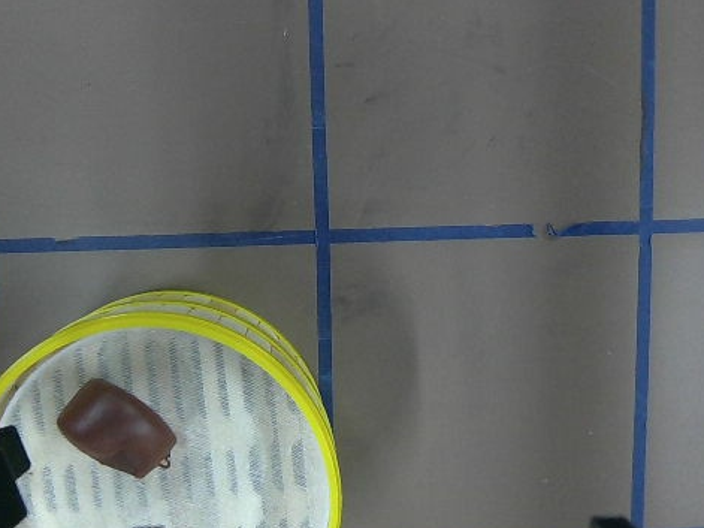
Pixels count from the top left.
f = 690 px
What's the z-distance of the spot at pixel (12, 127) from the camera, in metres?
0.474m

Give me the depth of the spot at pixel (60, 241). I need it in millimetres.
484mm

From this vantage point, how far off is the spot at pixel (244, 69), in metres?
0.484m

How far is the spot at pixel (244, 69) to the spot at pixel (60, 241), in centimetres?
17.8cm

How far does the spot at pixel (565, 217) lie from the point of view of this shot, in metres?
0.511m

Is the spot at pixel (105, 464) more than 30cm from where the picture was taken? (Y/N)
Y

